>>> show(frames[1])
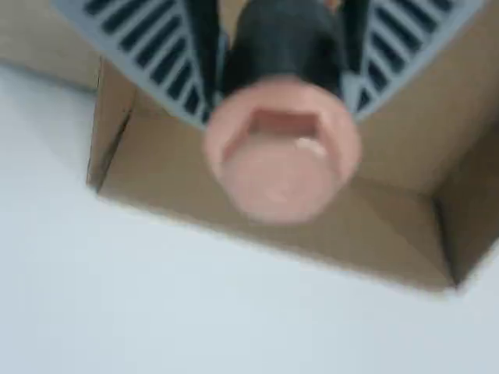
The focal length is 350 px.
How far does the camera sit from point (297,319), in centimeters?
29.3 cm
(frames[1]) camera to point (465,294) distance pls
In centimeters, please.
29.7 cm
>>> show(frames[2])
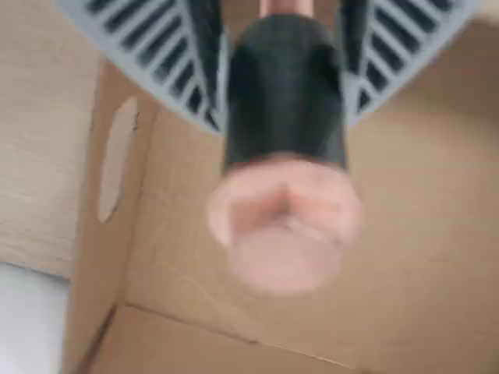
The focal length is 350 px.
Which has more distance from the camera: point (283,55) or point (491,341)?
point (491,341)
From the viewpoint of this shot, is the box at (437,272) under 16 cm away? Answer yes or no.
no
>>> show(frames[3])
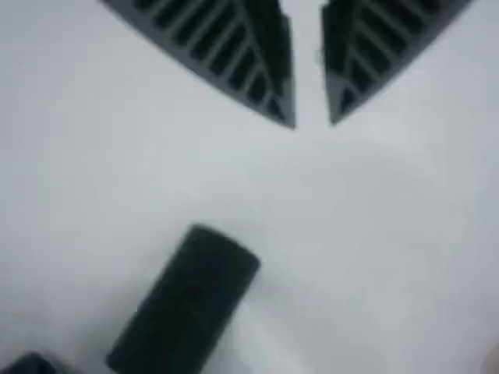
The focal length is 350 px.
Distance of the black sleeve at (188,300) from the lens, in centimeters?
16.7 cm
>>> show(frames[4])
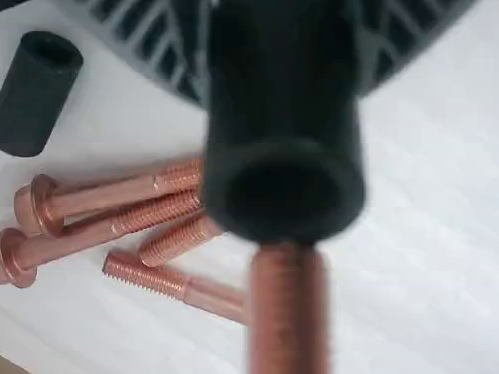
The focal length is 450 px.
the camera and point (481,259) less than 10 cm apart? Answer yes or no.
no
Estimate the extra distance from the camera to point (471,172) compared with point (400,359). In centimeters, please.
5.0 cm
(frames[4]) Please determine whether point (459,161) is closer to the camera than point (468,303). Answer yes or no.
no
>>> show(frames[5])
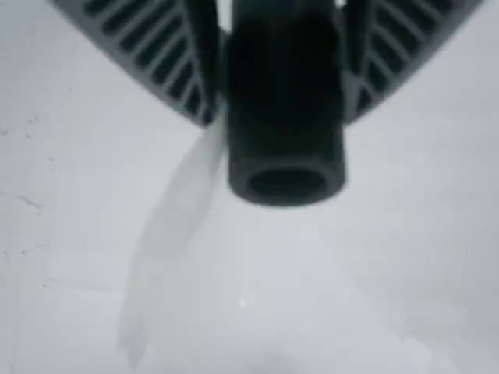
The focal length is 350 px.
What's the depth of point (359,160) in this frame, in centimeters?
23.5 cm
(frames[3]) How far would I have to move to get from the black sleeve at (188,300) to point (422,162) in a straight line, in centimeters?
12.7 cm
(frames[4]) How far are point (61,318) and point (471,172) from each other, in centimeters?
25.2 cm
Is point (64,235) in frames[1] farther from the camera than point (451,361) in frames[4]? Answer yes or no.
yes
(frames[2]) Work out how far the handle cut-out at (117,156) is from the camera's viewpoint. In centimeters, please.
29.0 cm
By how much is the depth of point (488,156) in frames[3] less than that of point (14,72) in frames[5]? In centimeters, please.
8.1 cm
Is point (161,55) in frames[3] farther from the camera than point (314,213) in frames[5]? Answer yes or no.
no
